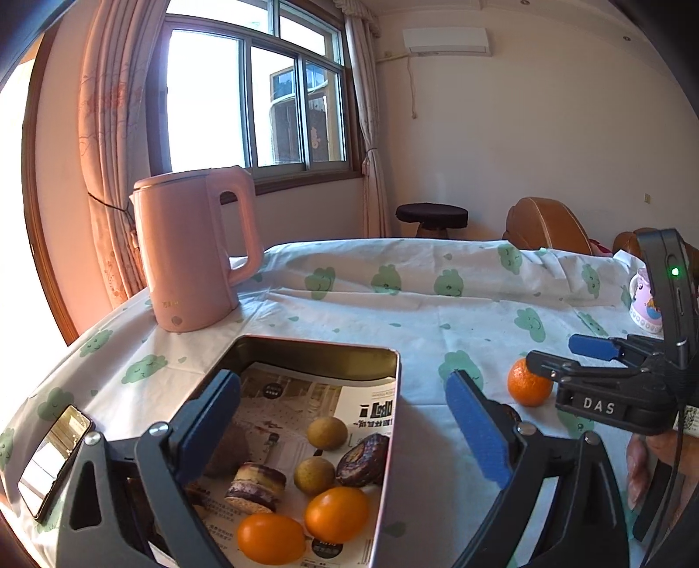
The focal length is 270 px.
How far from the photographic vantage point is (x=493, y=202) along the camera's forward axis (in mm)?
2032

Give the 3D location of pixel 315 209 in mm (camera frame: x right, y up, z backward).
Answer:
(-180, 602, -1723)

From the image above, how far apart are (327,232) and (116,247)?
4.759ft

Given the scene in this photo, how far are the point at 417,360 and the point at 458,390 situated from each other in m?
0.16

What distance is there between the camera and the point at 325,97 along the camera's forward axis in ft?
5.69

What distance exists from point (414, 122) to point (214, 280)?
248.0 cm

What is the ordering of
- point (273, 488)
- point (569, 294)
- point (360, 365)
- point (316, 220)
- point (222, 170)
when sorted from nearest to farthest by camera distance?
point (273, 488) < point (360, 365) < point (222, 170) < point (569, 294) < point (316, 220)

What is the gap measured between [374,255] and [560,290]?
0.31m

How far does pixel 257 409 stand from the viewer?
211 millimetres

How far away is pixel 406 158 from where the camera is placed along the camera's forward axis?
2223 mm

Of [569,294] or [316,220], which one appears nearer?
[569,294]

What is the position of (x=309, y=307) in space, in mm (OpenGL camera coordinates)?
(-43, -12, -356)

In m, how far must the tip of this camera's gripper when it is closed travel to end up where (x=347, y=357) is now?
0.09

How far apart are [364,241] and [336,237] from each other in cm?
163.1

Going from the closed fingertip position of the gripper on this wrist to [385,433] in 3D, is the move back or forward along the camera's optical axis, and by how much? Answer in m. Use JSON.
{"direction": "forward", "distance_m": 0.049}

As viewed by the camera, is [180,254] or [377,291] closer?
[180,254]

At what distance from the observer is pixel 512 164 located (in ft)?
5.85

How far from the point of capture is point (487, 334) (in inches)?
11.19

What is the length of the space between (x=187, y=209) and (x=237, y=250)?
1.02m

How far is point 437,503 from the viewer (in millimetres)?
128

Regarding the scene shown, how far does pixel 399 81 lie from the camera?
6.084 ft

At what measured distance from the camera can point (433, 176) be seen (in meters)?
2.19

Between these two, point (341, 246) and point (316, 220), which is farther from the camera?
point (316, 220)

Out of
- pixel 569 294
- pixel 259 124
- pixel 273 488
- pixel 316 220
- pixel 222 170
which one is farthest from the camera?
pixel 316 220

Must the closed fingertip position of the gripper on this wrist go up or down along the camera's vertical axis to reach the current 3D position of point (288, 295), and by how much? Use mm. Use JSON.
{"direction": "up", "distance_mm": 40}

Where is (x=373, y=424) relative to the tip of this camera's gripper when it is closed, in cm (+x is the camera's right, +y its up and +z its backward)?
(2.5, -6.2, -5.9)

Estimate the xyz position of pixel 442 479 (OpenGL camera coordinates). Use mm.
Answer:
(69, -124, -144)
